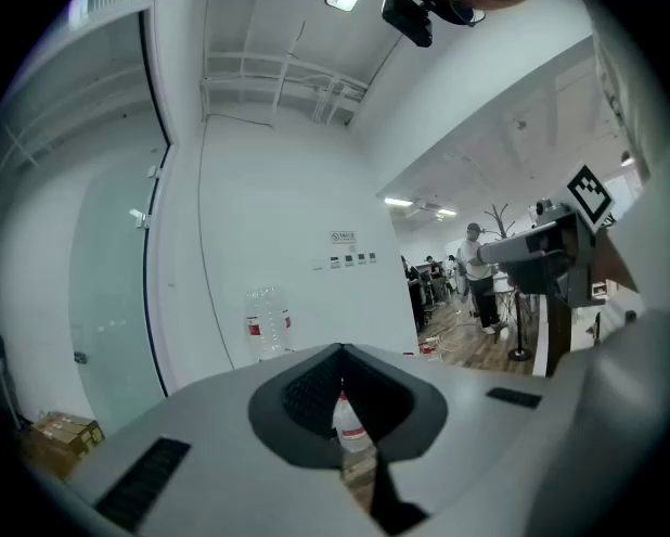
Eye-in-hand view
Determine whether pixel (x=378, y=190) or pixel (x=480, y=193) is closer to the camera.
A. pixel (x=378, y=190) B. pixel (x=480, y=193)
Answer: A
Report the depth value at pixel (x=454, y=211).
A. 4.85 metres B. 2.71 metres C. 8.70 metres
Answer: A
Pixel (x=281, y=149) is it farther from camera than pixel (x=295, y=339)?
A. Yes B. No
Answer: A
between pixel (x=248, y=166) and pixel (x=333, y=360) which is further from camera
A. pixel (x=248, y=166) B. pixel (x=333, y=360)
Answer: A
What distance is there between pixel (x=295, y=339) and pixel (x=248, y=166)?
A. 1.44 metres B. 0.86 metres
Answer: A
